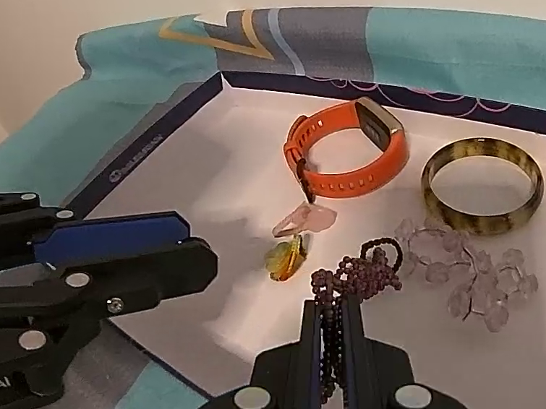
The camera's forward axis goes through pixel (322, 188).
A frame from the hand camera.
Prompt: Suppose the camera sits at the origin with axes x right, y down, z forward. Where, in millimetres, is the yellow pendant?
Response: -18, 24, 200

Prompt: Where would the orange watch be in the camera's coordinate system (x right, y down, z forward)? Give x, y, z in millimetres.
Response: 28, -44, 238

